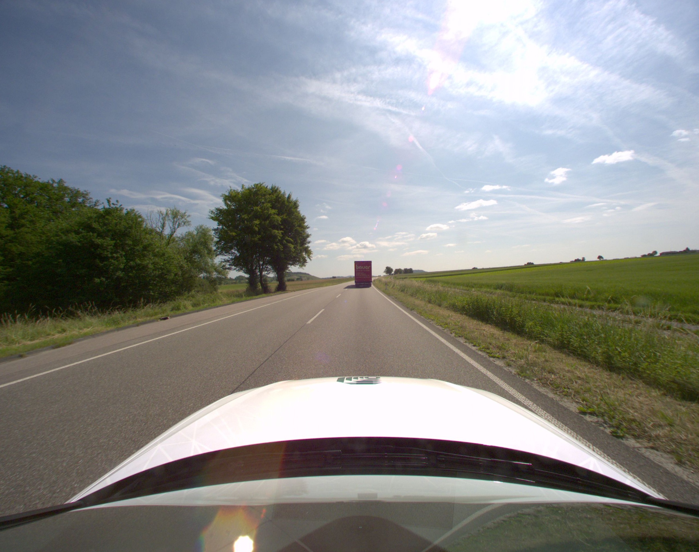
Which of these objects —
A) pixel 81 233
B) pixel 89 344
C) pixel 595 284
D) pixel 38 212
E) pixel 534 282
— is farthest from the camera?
pixel 38 212

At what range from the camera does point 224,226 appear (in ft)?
86.6

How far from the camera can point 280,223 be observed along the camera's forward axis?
29929 mm

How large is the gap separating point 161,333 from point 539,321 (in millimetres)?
10652

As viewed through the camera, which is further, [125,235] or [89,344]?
[125,235]

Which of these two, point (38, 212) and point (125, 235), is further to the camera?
point (38, 212)

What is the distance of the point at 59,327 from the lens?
1011 cm

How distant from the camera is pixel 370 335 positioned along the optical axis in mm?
6952

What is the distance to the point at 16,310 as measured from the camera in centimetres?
2285

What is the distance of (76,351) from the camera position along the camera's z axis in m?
6.48

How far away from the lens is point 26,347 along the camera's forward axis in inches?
272

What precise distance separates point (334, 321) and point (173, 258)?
2687 centimetres

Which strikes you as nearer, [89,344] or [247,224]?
[89,344]

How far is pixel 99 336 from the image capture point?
8.61 metres

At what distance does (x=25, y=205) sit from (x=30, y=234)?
7260mm

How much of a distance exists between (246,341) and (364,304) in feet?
29.3

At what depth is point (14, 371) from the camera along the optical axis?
5.04m

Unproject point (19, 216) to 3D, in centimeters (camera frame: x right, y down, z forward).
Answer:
(-4071, -724, 3371)

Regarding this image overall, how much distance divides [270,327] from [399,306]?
748 centimetres

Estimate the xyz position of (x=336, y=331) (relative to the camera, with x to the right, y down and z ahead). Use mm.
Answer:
(-357, 1565, 7628)

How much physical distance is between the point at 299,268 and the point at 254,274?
45.1 feet

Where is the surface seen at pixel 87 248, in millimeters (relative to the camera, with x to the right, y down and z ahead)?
(-22468, -2323, 23295)

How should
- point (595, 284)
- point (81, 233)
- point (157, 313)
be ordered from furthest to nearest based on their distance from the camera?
1. point (81, 233)
2. point (595, 284)
3. point (157, 313)
